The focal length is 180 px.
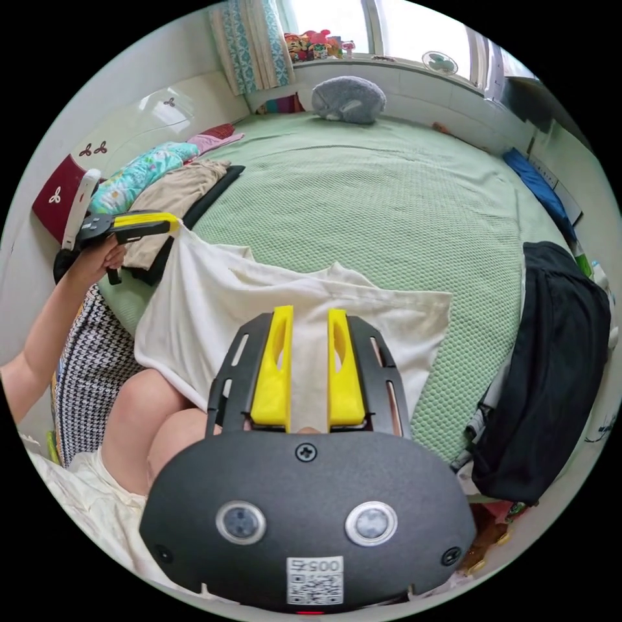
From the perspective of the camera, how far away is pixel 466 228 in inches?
9.06

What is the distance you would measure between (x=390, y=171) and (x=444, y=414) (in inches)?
18.84

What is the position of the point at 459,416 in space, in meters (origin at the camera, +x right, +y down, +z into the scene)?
(0.164, 0.113, 0.144)

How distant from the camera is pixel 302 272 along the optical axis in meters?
0.24

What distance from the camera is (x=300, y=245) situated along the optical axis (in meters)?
0.26

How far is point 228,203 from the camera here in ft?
1.12

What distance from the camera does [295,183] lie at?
334 millimetres

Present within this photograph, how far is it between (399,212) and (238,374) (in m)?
0.33

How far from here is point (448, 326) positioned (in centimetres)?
18.2

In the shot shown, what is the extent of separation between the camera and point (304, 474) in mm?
39

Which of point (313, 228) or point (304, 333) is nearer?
point (304, 333)

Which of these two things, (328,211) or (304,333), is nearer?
(304,333)

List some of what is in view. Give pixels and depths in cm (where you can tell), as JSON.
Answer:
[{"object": "green bed", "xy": [389, 194], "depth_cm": 28.7}, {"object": "grey cushion", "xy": [346, 99]}, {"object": "black garment", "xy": [551, 363]}]

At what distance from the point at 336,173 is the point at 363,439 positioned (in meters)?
0.46

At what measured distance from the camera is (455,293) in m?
0.19

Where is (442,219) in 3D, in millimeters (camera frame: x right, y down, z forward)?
(229, -170, 244)

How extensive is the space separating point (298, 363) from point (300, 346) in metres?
0.02

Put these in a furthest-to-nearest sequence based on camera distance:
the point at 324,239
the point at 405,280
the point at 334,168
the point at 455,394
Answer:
the point at 334,168 > the point at 324,239 > the point at 405,280 > the point at 455,394
